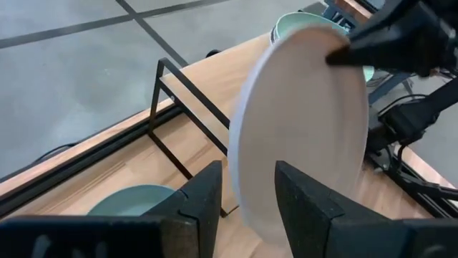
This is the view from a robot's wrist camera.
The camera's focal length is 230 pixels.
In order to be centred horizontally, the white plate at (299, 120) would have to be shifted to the left.
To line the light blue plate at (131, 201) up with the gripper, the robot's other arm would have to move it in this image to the right.
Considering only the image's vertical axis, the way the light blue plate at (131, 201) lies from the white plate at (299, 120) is down.
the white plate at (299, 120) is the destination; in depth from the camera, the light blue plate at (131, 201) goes closer
